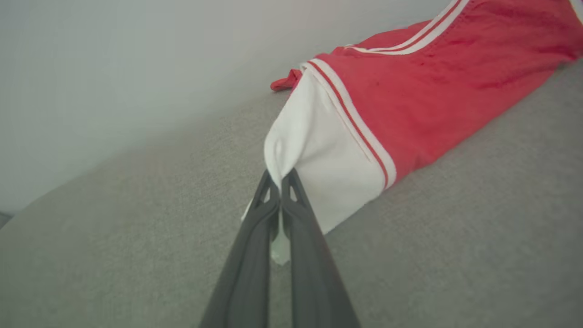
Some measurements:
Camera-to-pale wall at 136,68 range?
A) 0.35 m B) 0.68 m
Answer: A
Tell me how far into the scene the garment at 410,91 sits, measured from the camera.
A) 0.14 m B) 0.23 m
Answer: B
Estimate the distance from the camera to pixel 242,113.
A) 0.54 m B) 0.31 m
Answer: B
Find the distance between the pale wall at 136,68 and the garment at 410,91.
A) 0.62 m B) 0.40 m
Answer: B
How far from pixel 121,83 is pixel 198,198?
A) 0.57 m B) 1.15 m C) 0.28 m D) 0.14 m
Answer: C
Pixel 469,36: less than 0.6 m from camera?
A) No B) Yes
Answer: B
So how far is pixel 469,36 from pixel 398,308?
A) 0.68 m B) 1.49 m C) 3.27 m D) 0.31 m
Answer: D
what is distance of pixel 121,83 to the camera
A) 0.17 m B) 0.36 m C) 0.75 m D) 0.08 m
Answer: B
